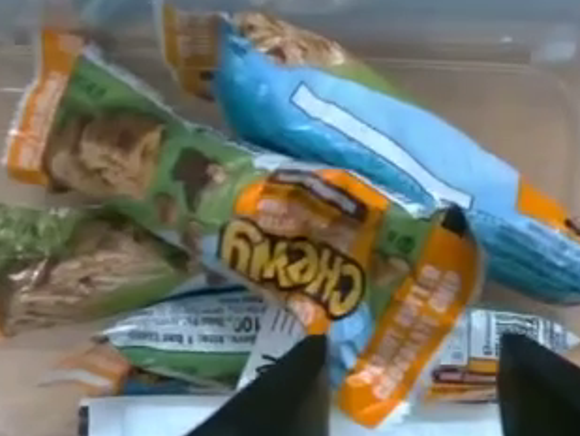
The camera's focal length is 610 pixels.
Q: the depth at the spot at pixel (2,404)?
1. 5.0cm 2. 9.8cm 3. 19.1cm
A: 3
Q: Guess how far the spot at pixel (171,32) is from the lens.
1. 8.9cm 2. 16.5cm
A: 2
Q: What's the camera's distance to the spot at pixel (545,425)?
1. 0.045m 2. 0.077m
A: 2
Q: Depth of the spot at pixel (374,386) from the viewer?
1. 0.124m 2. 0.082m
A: 1
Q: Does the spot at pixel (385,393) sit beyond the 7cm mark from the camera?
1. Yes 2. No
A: 1
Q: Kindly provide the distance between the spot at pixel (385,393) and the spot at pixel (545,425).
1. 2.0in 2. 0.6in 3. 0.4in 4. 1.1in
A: 1
